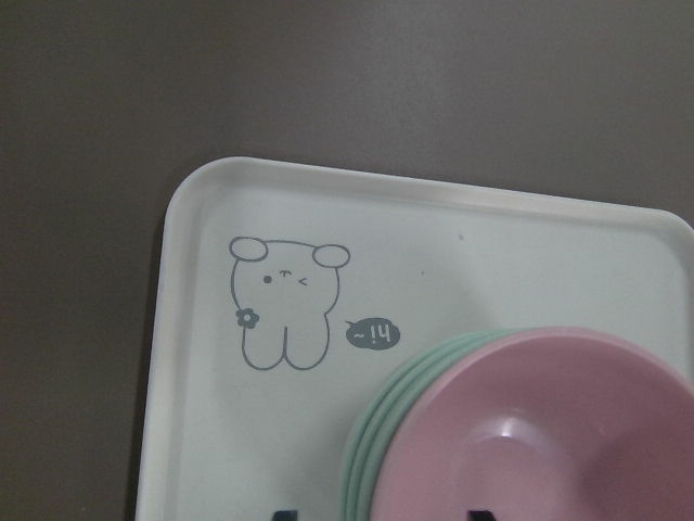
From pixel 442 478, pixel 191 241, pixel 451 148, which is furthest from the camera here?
pixel 451 148

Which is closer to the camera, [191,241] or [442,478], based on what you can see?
[442,478]

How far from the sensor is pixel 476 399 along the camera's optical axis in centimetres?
21.4

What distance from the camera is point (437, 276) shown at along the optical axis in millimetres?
266

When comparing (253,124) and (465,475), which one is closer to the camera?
(465,475)

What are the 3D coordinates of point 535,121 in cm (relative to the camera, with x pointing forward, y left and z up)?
(29.5, -11.0, 8.3)

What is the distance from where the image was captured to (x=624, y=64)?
31.8 cm

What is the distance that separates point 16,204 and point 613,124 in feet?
1.072

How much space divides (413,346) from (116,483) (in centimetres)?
14.9

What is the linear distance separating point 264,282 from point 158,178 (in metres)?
0.070

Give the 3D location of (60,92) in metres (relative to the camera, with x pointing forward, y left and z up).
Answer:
(0.234, 0.133, 0.079)

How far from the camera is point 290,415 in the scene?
0.782 feet

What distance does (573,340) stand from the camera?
0.183 metres

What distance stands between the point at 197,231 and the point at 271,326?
0.057 metres

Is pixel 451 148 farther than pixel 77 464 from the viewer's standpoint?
Yes

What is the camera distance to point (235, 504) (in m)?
0.227

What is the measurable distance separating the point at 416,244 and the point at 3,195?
194mm

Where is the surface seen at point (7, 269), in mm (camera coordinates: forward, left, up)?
(218, 148, -3)

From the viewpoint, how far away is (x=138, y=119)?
24.0 cm

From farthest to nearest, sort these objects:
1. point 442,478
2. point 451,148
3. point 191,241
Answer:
1. point 451,148
2. point 191,241
3. point 442,478

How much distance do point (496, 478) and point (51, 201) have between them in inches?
9.25

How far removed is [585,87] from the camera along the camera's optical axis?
307 millimetres

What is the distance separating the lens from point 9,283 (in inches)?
8.58
